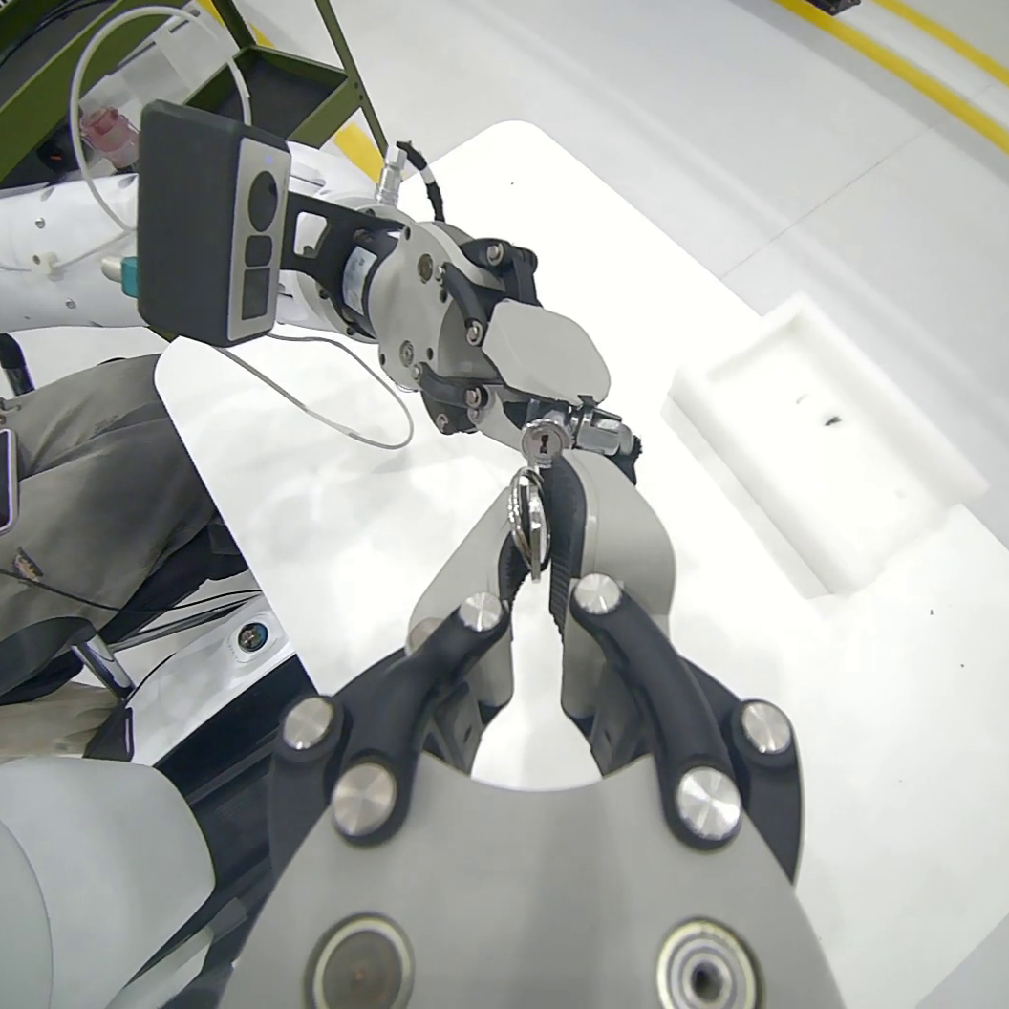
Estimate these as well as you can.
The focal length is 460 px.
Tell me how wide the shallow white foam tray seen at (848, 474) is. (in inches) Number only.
6.7
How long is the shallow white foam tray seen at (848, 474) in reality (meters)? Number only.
0.241
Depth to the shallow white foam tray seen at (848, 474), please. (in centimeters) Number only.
43.4
